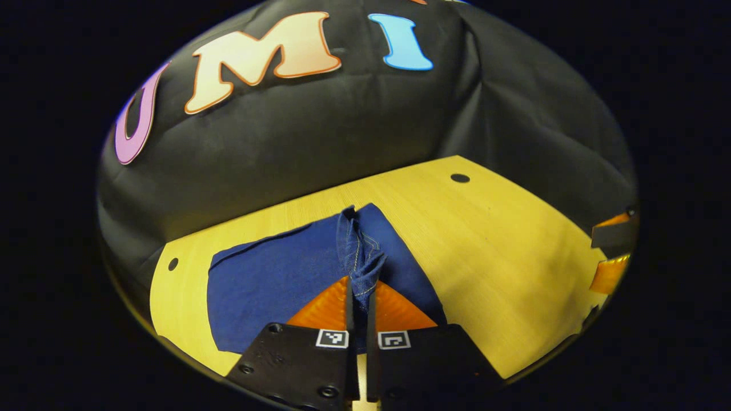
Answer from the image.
Operator: Could you estimate how far the surface at <397, 161> is from the camera (m)?
Robot: 0.490 metres
Operator: What is the depth value of the surface at <349, 317> (m)?
Robot: 0.086 metres
Operator: Say which is more distant from the camera: the surface at <482, 251> or the surface at <453, 146>.
Robot: the surface at <453, 146>
Operator: Find the depth of the surface at <281, 176>. I need it in m.
Robot: 0.386 metres
Operator: What depth does the camera see the surface at <425, 184> at (m)?
Robot: 0.440 metres
